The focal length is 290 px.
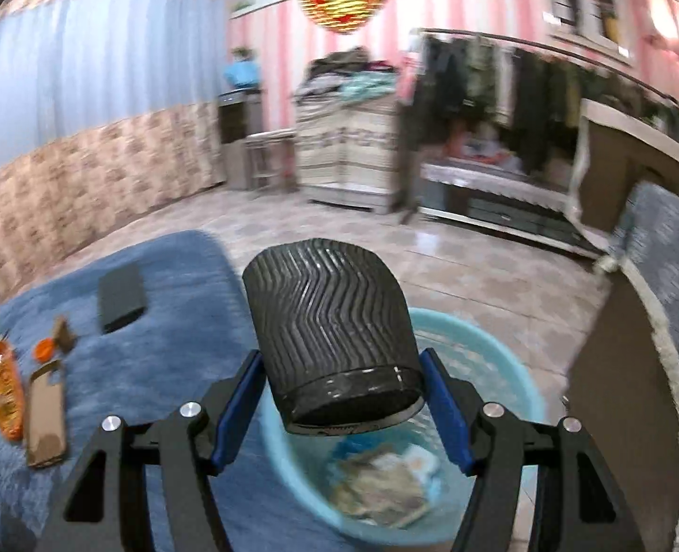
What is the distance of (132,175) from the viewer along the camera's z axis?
201.3cm

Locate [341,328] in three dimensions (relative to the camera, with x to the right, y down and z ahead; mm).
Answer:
(1, 18, 99)

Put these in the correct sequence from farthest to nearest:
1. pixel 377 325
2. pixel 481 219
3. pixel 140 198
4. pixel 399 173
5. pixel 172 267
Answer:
pixel 140 198 → pixel 399 173 → pixel 481 219 → pixel 172 267 → pixel 377 325

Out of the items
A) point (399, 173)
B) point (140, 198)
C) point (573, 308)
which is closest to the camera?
point (573, 308)

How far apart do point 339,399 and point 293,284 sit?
47 millimetres

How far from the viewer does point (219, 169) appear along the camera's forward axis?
2788 mm

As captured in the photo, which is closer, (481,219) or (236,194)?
(481,219)

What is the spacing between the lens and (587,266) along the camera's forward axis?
1394 mm

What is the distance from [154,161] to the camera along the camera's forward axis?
215.7cm

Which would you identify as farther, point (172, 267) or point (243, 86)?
point (243, 86)

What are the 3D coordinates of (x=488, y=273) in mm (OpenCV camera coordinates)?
(757, -13, 1349)

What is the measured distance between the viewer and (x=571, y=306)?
1.081 m

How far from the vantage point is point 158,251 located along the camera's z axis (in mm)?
456

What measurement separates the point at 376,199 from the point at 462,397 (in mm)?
1984

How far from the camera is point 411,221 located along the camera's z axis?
1904 mm

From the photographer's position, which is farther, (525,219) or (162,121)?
(162,121)

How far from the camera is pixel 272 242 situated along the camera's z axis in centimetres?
166.5

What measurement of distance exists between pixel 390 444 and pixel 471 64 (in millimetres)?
1677

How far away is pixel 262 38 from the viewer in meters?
2.091

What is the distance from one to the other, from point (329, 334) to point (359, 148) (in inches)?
76.17

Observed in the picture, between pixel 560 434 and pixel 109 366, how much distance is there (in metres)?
0.388

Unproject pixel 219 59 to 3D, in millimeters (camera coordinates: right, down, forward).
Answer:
(-1263, -2262, 2229)

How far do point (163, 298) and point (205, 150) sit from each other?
2.815m
